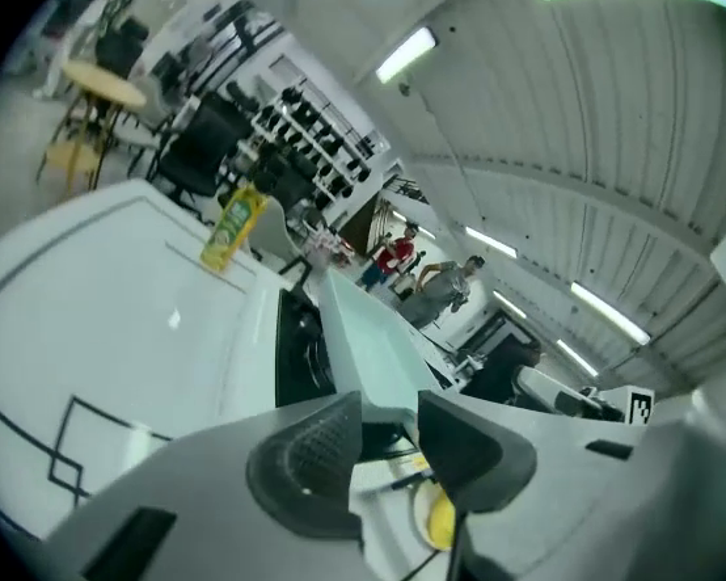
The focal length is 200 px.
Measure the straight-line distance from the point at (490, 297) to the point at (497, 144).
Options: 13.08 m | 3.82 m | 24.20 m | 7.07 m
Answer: 3.82 m
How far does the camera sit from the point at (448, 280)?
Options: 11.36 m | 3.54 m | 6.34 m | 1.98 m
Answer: 1.98 m
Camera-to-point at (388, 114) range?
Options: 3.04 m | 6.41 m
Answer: 3.04 m
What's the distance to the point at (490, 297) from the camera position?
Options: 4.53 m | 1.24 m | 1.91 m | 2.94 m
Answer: 4.53 m
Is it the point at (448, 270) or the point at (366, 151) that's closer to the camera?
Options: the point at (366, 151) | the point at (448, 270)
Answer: the point at (448, 270)
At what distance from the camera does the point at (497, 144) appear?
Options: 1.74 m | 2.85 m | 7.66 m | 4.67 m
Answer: 1.74 m
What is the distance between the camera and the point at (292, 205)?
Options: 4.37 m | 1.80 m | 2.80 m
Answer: 1.80 m
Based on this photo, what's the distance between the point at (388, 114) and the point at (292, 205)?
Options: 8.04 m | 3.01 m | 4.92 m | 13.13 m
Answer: 3.01 m
